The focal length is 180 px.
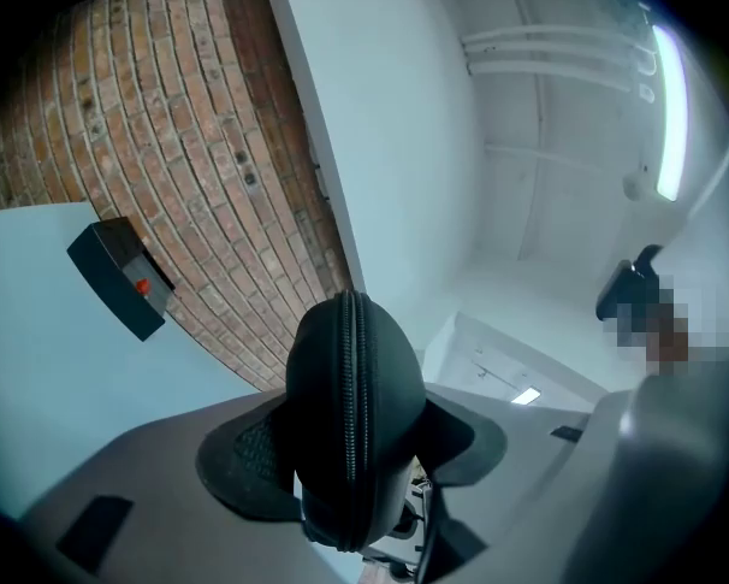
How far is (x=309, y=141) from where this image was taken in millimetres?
516

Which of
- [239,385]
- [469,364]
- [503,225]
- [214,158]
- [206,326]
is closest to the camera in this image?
[214,158]

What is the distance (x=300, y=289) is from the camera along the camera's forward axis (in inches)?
28.93

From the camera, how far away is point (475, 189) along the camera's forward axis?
1.373m

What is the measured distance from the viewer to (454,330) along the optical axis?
65.38 inches

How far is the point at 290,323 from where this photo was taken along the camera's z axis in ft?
2.493

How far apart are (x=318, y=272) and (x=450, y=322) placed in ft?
3.835

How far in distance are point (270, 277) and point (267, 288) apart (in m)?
0.043

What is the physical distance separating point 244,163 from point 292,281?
452mm

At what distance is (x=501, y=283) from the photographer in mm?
1563

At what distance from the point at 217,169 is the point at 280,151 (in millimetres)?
212

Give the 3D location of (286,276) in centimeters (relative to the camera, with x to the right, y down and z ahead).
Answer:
(-30.1, -6.2, 67.0)

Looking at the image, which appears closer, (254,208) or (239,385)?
(254,208)

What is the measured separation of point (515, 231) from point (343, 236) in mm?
1932

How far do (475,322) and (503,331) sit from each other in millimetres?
238

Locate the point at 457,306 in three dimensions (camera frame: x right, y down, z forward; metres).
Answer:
(0.780, 0.119, 1.434)

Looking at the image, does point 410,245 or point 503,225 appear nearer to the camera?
point 410,245

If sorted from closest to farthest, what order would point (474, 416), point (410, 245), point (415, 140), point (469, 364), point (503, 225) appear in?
point (474, 416), point (415, 140), point (410, 245), point (503, 225), point (469, 364)

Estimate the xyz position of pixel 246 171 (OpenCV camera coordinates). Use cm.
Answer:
(-35.8, -37.2, 43.5)

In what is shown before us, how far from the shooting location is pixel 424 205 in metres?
0.917

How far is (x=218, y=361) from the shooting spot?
559 mm

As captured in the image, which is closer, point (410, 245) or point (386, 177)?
point (386, 177)

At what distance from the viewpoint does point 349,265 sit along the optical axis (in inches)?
32.24
